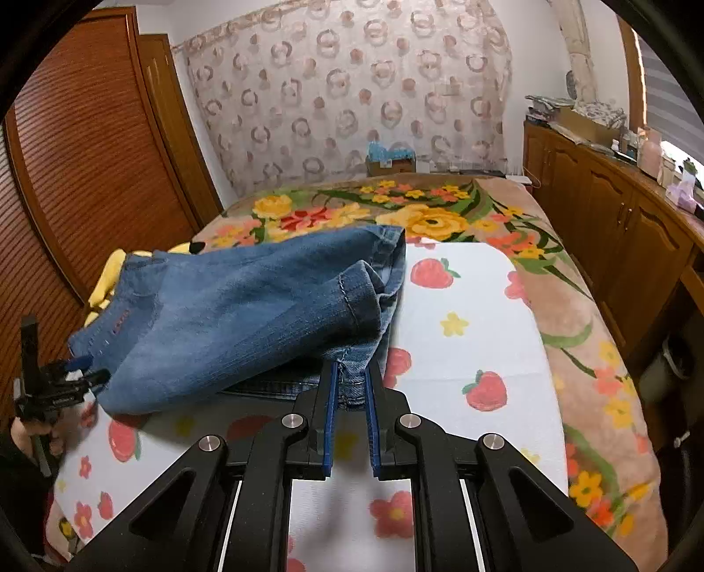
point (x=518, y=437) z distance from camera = 15 centimetres.
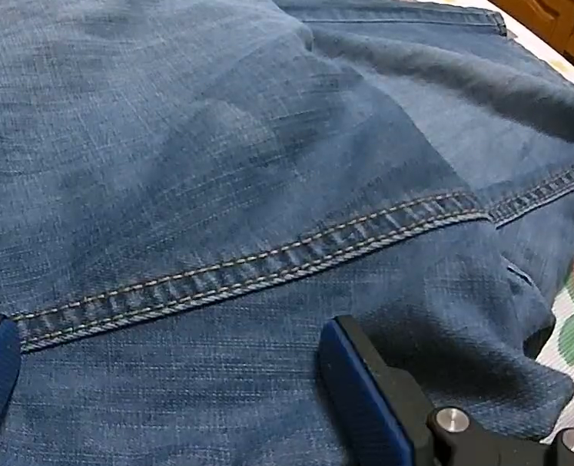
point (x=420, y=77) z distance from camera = 23 centimetres.
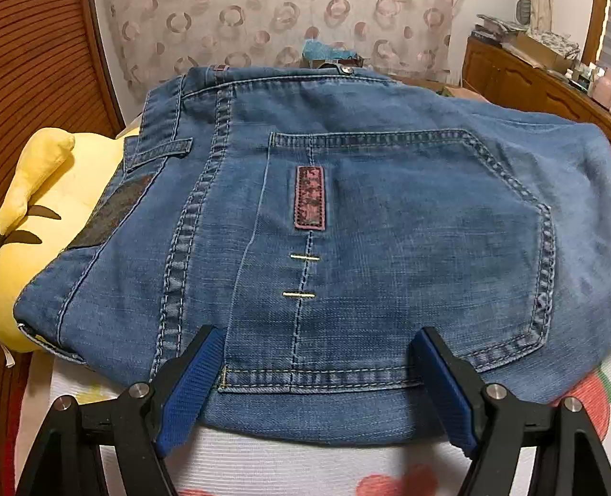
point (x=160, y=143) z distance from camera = 19 centimetres.
